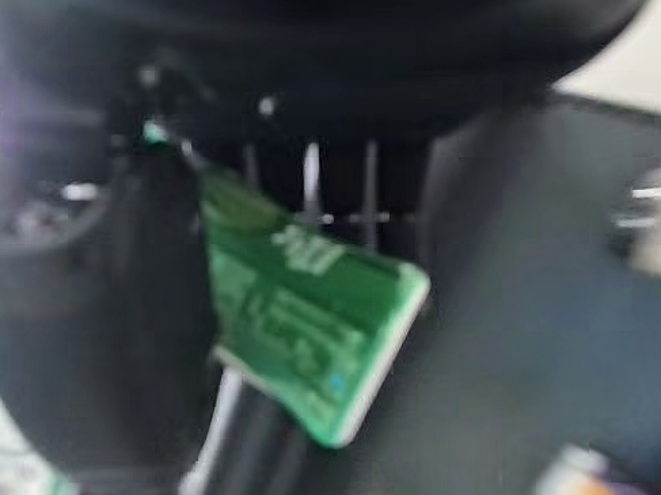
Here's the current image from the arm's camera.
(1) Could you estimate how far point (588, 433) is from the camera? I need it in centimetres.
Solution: Roughly 46.4 centimetres from the viewpoint.
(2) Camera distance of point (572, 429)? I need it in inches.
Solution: Point (572, 429) sits about 18.7 inches away.
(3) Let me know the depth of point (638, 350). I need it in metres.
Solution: Roughly 0.444 metres from the viewpoint.
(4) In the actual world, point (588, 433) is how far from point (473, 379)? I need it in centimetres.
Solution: Best guess: 13.9 centimetres.
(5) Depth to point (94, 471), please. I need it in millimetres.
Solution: About 81 millimetres.
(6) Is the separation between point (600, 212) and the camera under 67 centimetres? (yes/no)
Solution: yes
